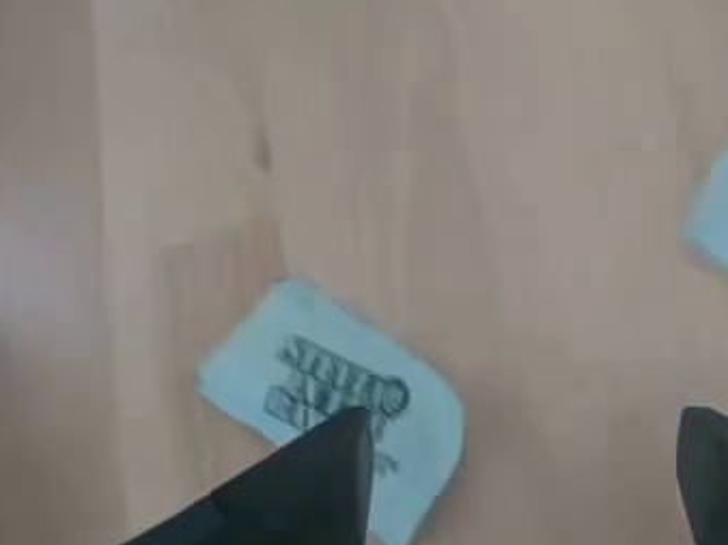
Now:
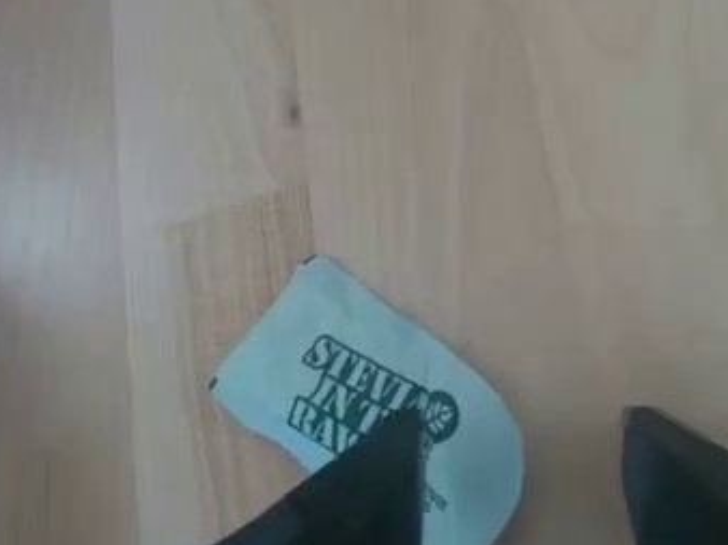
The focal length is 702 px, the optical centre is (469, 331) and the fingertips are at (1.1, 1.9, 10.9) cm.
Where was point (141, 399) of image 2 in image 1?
[125, 397]
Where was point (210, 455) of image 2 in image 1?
[192, 441]
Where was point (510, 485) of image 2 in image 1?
[452, 450]
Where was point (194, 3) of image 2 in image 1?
[173, 68]
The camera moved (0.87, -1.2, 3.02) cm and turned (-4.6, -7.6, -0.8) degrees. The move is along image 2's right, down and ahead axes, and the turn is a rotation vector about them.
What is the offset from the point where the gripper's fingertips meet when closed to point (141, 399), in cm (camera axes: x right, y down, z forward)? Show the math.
Same point in image 1: (125, 397)
Lens distortion: small
Corrected for the turn = (125, 397) rotated by (4.6, 7.6, 0.8) degrees = (235, 334)
Shift in x = 235 − 141 = 94 px
Pixels from centre = 235 − 469 = -234 px
Depth = (focal length × move right − pixels from centre × move ahead) ÷ shift = (702 × 0.87 − (-234) × 3.02) ÷ 94 = (610.74 − (-706.68)) ÷ 94 = 1317.42 ÷ 94 = 14.0 cm
Right of the camera = (x − centre x) × depth ÷ focal length = (141 − 469) × 14.0 ÷ 702 = -6.5 cm
Down from the camera = (y − centre y) × depth ÷ focal length = (399 − 331) × 14.0 ÷ 702 = 1.4 cm
From the fingertips = (right, down, depth) − fingertips = (-6.5, 1.4, 14.0) − (1.1, 1.9, 10.9) = (-7.6, -0.5, 3.1) cm
Would closing now pinch that exact spot? no
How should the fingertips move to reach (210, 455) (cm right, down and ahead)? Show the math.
Same point in image 1: (192, 441)
Lens distortion: small
Corrected for the turn = (192, 441) rotated by (4.6, 7.6, 0.8) degrees = (296, 377)
Shift in x = 296 − 210 = 86 px
Pixels from centre = 296 − 469 = -173 px
Depth = (focal length × move right − pixels from centre × move ahead) ÷ shift = (702 × 0.87 − (-173) × 3.02) ÷ 86 = (610.74 − (-522.46)) ÷ 86 = 1133.2 ÷ 86 = 13.2 cm
Right of the camera = (x − centre x) × depth ÷ focal length = (210 − 469) × 13.2 ÷ 702 = -4.9 cm
Down from the camera = (y − centre y) × depth ÷ focal length = (455 − 331) × 13.2 ÷ 702 = 2.3 cm
From the fingertips = (right, down, depth) − fingertips = (-4.9, 2.3, 13.2) − (1.1, 1.9, 10.9) = (-6.0, 0.4, 2.3) cm
Would closing now pinch that exact spot? no
